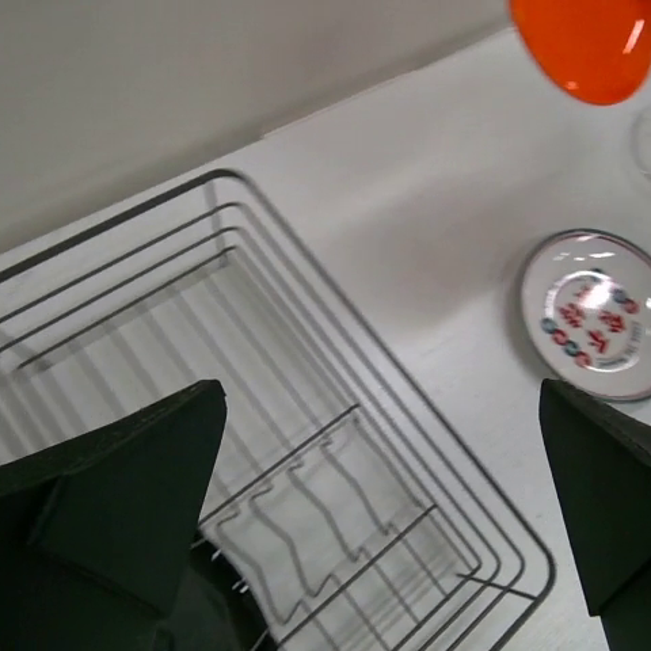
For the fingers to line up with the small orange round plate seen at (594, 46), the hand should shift six inches to the right.
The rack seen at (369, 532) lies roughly thirteen inches from the fingertips.
